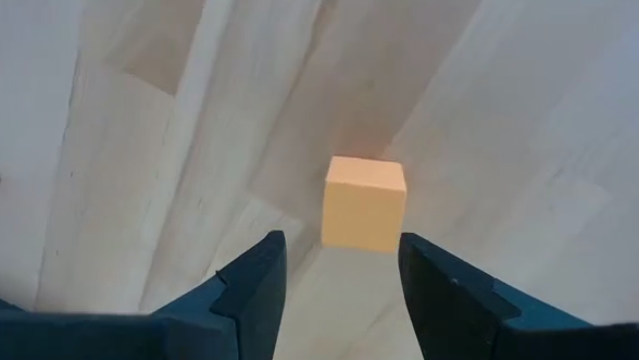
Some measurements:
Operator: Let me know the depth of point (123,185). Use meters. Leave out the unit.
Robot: 0.179
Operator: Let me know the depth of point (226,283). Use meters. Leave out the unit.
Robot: 0.071
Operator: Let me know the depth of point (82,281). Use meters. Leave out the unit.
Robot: 0.209
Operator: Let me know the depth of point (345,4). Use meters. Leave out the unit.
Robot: 0.135
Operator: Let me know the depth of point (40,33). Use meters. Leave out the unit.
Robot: 0.154
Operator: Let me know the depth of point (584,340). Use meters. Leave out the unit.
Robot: 0.041
